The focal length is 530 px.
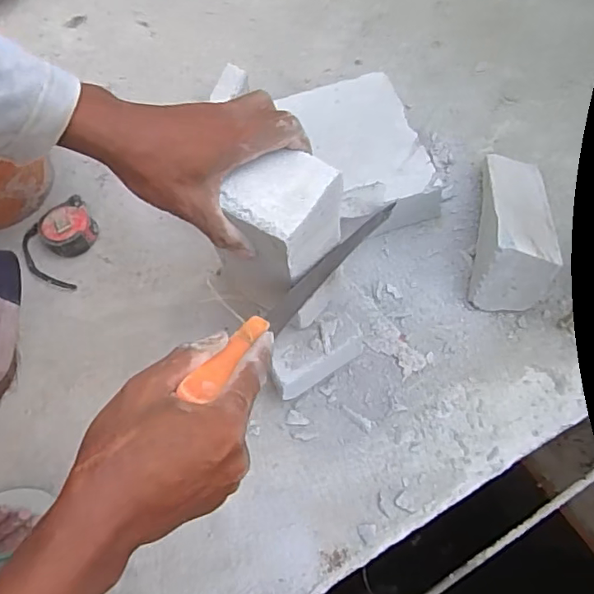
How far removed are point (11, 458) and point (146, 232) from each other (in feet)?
1.034

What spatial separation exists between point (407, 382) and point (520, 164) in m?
0.340

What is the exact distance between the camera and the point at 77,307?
667 millimetres

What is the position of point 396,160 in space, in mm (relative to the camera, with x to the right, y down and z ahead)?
(122, -167, 645)

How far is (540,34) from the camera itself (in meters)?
0.825

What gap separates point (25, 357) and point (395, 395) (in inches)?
17.56

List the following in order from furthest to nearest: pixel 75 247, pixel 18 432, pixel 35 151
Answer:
pixel 75 247, pixel 18 432, pixel 35 151

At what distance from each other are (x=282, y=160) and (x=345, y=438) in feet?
1.068

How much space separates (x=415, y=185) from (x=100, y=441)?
0.476 m

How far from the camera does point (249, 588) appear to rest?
1.735 feet

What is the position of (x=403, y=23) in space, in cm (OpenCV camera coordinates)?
(17.1, -43.9, 84.6)

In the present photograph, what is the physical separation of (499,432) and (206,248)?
415mm

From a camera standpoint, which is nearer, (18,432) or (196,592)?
(196,592)

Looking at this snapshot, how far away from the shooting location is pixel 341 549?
53.8 centimetres

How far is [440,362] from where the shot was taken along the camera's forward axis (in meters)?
0.615

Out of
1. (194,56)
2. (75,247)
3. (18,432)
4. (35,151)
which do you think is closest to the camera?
(35,151)

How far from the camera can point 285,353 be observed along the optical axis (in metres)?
0.548

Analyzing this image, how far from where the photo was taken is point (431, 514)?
54.7 centimetres

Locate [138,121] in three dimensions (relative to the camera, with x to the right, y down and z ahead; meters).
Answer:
(-0.108, -0.120, 0.361)

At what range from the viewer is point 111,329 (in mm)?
655

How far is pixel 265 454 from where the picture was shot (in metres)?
0.584

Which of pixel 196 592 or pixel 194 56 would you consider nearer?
pixel 196 592

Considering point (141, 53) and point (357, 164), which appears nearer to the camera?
point (357, 164)
